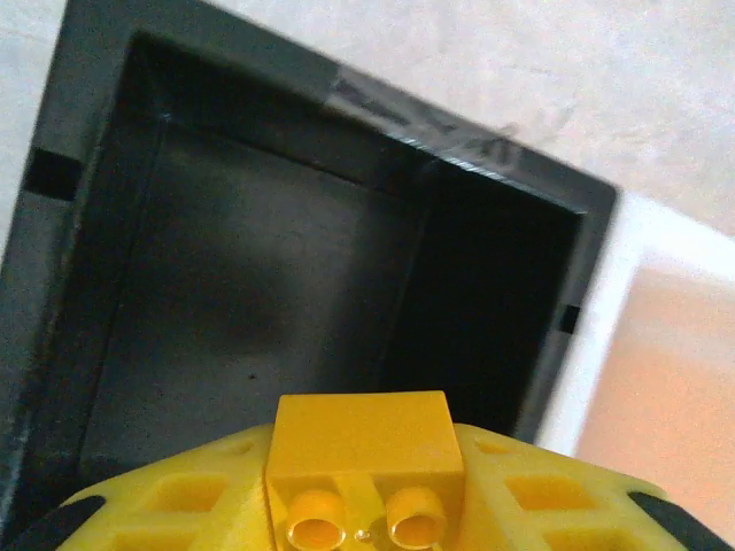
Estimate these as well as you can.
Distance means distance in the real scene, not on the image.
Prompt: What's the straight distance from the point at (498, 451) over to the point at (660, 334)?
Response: Roughly 21.6 cm

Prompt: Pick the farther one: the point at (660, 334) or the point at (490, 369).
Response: The point at (660, 334)

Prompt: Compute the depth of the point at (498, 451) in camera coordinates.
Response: Roughly 7.6 cm

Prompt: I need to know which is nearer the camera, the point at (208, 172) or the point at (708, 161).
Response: The point at (208, 172)

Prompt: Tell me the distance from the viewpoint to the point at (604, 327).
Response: Roughly 12.1 cm

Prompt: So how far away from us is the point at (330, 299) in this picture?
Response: Roughly 17.1 cm

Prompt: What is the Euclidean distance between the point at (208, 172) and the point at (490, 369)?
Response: Roughly 10.9 cm

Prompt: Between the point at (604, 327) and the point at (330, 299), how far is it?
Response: Roughly 9.2 cm

